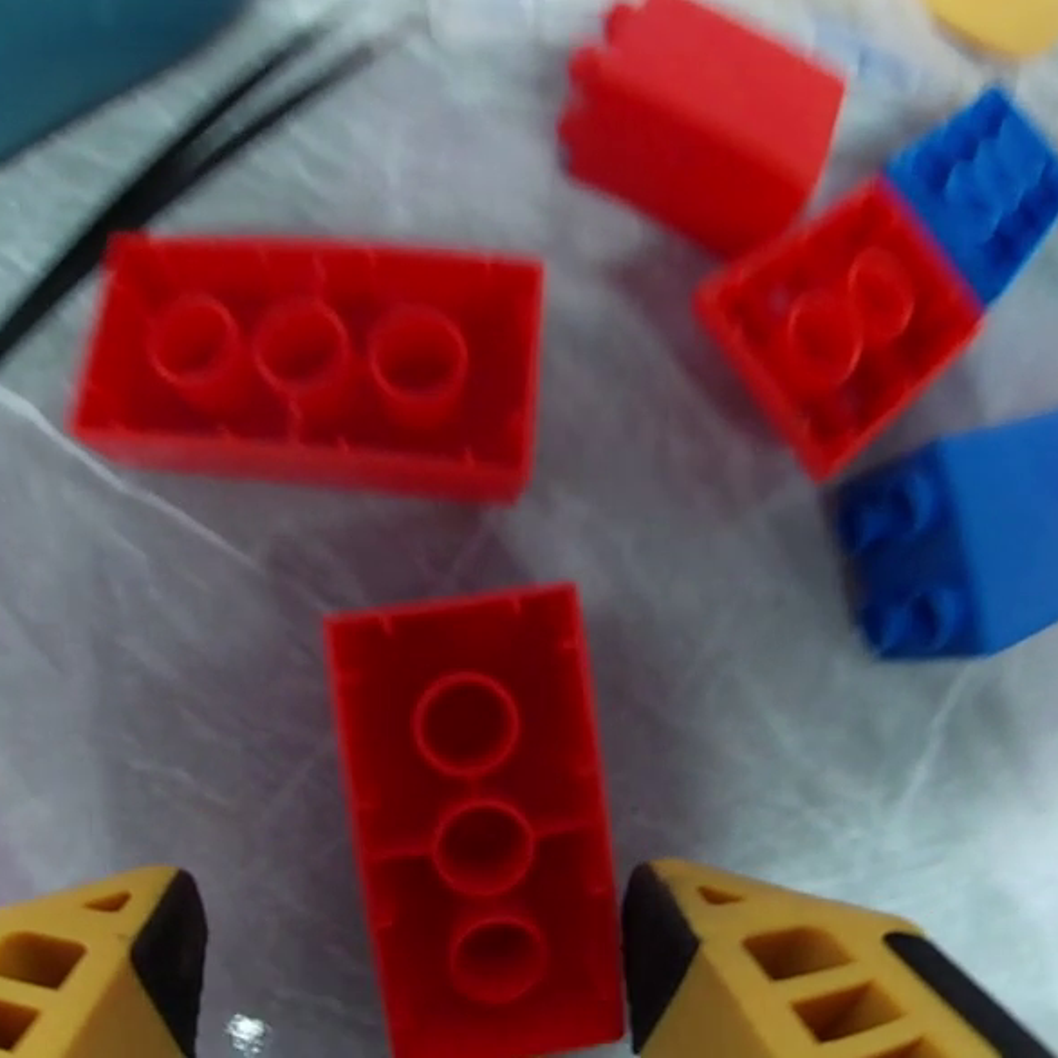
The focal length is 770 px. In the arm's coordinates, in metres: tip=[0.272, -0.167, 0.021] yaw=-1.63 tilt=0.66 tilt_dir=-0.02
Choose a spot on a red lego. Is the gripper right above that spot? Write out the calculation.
Red lego: at (461, 697)
Spot straight below the gripper: (437, 899)
Offset right in the image: about 0.002 m
Offset up in the image: about 0.027 m
Image right, in the arm's axes = (cos(yaw), sin(yaw)) = (cos(-1.63), sin(-1.63)) = (-0.059, -0.998)
Image up, in the arm's axes = (-sin(yaw), cos(yaw)) = (0.998, -0.059)
Move = offset right * image right + offset up * image up = 0.002 * (-0.059, -0.998) + 0.027 * (0.998, -0.059) = (0.027, -0.004) m
Goal = tip + move = (0.272, -0.167) + (0.027, -0.004) = (0.299, -0.171) m
Distance to move = sqrt(0.027^2 + (-0.004)^2) = 0.027 m
Lined up (within 0.02 m)? 0.027 >= 0.02, so no
